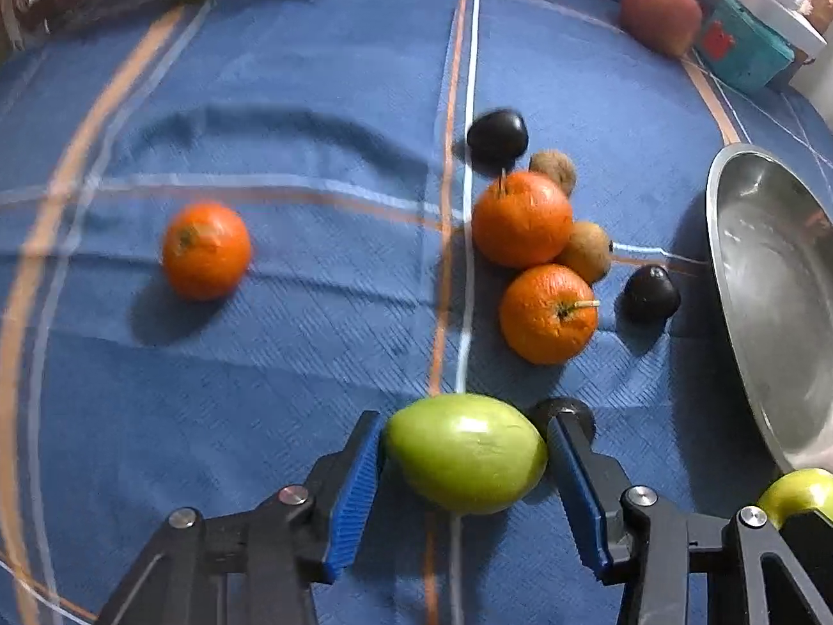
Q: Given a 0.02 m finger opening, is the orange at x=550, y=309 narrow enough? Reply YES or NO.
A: NO
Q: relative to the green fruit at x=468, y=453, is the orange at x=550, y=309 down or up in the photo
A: up
